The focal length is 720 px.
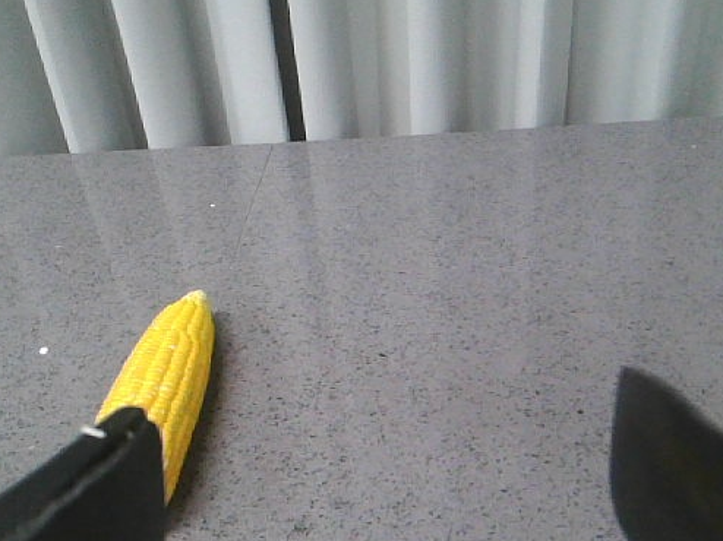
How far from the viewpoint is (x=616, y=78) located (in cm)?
74.2

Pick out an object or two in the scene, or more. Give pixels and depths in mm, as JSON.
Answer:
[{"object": "corn", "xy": [170, 369], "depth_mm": 401}]

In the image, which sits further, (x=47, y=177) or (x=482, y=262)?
(x=47, y=177)

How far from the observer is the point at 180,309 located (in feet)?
1.500

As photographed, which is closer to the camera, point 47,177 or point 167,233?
point 167,233

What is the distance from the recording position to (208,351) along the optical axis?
17.63 inches

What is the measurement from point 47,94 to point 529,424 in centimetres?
64.0

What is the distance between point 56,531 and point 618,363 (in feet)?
1.345

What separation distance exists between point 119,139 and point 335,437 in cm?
52.7

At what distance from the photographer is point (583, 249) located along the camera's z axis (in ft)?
1.817

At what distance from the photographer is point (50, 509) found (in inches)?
3.31

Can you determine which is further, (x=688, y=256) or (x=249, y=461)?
(x=688, y=256)

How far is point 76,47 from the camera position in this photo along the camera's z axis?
29.07 inches

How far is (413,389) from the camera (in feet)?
1.440

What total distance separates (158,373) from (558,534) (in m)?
0.221

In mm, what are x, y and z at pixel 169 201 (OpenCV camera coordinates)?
(-180, -65, 678)

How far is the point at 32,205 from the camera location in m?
0.689

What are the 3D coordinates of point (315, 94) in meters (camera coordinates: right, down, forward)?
(-0.049, -0.186, 0.759)
